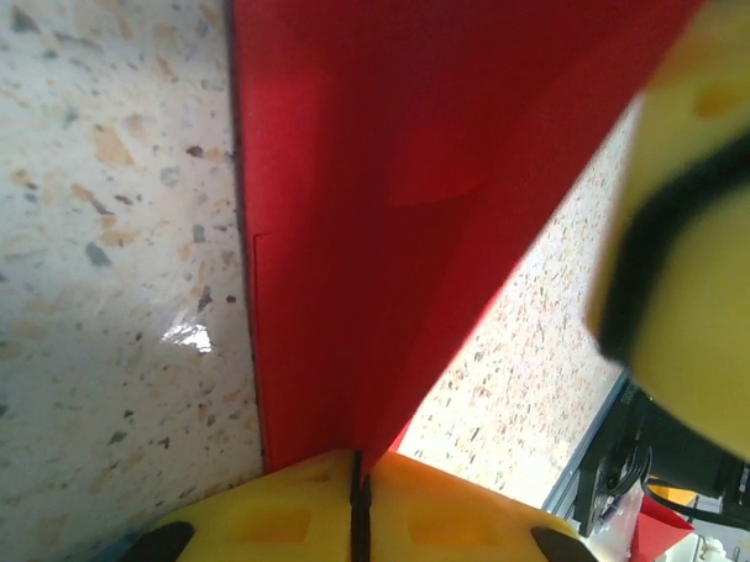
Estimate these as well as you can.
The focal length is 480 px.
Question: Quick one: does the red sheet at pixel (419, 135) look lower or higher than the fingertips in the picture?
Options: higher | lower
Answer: higher

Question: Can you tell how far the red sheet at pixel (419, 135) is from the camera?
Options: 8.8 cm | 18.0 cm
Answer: 8.8 cm

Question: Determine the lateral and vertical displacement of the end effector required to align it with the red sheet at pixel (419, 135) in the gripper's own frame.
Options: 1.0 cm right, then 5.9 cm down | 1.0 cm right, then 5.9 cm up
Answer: 1.0 cm right, then 5.9 cm up

